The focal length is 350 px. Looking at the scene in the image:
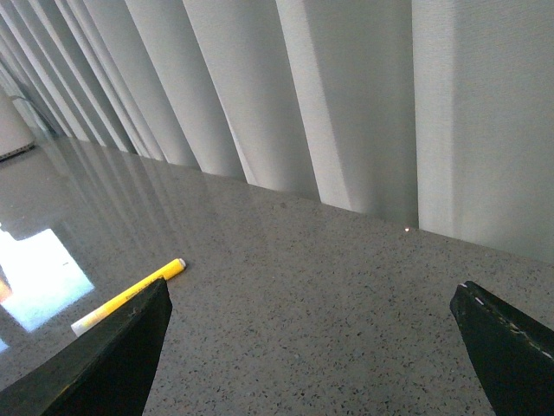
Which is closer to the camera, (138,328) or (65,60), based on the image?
(138,328)

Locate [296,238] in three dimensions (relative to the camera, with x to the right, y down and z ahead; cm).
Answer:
(2.3, 3.1, 40.9)

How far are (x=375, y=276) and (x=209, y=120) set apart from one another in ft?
1.265

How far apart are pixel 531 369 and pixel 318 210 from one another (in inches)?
14.94

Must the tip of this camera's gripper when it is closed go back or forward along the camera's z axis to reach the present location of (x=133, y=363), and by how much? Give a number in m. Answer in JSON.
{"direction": "back", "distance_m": 0.020}

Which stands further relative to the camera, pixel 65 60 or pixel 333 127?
pixel 65 60

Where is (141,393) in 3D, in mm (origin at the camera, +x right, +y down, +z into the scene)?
(-34, 45, 84)

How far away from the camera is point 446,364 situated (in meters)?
0.238

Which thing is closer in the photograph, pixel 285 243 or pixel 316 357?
pixel 316 357

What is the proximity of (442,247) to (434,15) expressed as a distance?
203mm

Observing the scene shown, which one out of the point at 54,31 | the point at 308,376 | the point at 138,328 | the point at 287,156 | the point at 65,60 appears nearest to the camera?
the point at 138,328

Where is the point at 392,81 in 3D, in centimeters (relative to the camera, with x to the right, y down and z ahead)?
(11.5, -13.1, 34.3)

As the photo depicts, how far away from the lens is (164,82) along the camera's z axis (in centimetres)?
55.6

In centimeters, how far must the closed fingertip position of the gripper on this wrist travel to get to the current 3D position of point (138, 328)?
4.5

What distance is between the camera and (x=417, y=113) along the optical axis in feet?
0.984

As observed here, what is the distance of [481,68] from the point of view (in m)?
0.247

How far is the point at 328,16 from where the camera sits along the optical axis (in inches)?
12.63

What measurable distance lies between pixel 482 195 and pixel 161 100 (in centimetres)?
56.7

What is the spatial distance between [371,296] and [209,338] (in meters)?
0.152

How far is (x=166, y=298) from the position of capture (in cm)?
9.8

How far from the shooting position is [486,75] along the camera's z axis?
0.249 m

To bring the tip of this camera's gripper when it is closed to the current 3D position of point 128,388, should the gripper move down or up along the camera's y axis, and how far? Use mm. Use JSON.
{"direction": "down", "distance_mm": 18}

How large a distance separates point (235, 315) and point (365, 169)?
22.3 centimetres

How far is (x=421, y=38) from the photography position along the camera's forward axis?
0.253 metres

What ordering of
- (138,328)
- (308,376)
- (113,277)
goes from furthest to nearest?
(113,277)
(308,376)
(138,328)

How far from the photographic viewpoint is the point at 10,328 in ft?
1.330

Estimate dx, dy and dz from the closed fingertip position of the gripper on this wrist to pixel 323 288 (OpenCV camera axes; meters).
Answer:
(0.036, 0.050, 0.232)
